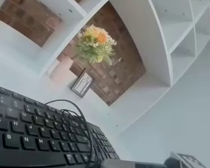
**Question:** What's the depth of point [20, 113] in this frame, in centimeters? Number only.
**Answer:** 10.6

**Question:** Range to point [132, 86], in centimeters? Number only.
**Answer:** 98.4

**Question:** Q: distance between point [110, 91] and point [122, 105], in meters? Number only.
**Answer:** 0.153

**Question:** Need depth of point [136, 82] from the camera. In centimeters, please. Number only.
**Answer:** 98.8

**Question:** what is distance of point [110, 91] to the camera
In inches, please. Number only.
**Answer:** 39.4

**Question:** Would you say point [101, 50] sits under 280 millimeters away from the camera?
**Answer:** no

